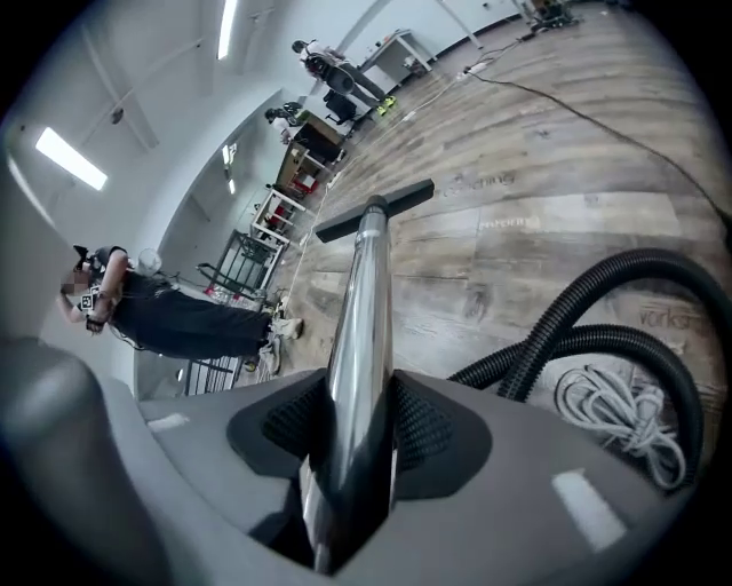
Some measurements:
Q: What's the range from the camera to point x=343, y=292?
A: 26.7 inches
Q: Which lies at a shorter distance from the camera: point x=323, y=210 or point x=208, y=345?
A: Point x=208, y=345
Q: Is it point x=506, y=342 or point x=249, y=169 that's farther from the camera?
A: Point x=249, y=169
Q: At what distance from the camera does point x=222, y=203 appear?
A: 172.5 inches
Q: Along the viewing direction, how far away is point x=396, y=151?
A: 34.1 inches
